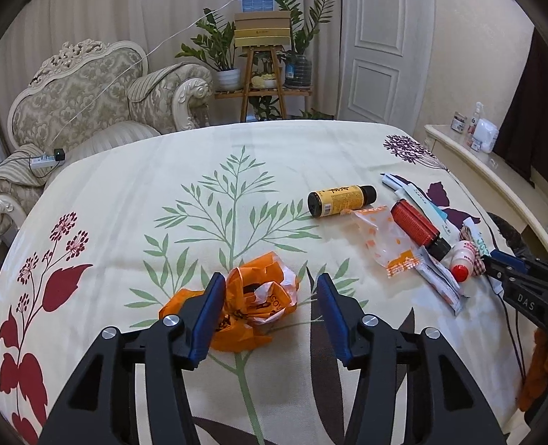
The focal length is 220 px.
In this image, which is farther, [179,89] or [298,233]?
[179,89]

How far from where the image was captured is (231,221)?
201 millimetres

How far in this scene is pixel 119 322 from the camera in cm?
12.4

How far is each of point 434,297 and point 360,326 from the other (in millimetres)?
123

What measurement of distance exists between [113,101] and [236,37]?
0.86 meters

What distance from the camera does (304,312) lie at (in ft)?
0.46

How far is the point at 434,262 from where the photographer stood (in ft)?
0.50

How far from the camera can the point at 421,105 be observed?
1.16 m

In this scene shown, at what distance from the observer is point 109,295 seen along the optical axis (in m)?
0.14

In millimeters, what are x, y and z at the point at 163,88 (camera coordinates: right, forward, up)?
(-486, 752, 597)

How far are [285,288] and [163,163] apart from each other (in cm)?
25.8

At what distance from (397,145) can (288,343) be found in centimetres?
35.1

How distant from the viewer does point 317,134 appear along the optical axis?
33.1 cm

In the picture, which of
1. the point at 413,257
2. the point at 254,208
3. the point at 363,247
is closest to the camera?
the point at 413,257

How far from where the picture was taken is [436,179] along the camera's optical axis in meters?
0.25

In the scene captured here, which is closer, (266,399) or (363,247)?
(266,399)

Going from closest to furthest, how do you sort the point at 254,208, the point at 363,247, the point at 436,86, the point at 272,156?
the point at 363,247 < the point at 254,208 < the point at 272,156 < the point at 436,86

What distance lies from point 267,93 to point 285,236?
1199 millimetres

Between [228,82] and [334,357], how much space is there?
4.378ft

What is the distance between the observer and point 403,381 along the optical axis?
0.10 m

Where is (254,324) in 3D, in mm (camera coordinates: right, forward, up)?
(-11, 114, -57)

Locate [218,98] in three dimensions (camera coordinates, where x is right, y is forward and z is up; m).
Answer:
(-0.321, 1.111, 0.727)
